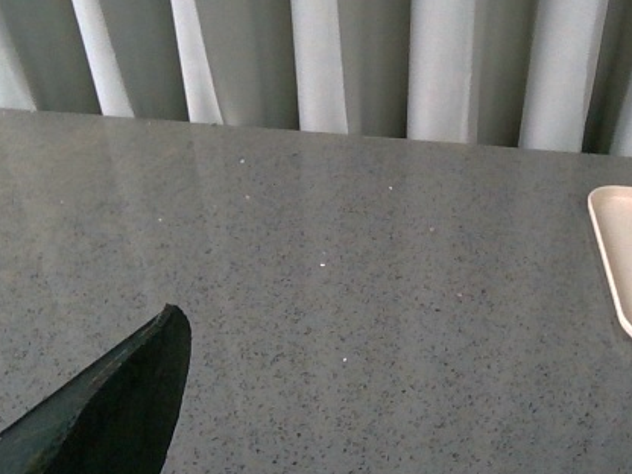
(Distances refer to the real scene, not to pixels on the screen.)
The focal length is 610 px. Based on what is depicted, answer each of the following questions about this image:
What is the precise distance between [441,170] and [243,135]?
0.787 feet

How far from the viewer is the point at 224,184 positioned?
0.628 meters

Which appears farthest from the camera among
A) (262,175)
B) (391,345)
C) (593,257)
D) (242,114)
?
(242,114)

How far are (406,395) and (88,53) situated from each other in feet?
1.846

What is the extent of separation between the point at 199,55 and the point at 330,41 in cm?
15.0

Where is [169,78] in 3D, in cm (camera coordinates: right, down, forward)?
(-17.8, -19.5, 75.1)

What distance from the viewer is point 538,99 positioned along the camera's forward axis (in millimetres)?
647

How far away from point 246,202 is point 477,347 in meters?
0.273

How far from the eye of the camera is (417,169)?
0.639m

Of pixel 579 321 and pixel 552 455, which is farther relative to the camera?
pixel 579 321

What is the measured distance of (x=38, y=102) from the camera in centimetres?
80.1

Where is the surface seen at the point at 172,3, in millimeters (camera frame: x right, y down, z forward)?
(-152, -249, 649)

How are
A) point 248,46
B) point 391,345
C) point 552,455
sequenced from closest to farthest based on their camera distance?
point 552,455, point 391,345, point 248,46

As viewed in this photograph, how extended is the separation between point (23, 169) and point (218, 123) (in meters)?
0.216

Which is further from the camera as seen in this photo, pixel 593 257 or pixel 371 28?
pixel 371 28

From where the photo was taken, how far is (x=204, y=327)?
1.477ft

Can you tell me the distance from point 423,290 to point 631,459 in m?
0.186

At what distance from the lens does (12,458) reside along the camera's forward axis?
70mm

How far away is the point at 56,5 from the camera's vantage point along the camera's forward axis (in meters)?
0.730

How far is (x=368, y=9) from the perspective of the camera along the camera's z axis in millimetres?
637

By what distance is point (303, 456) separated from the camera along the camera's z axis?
356mm

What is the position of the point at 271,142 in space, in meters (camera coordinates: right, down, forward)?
(-0.051, -0.111, 0.708)
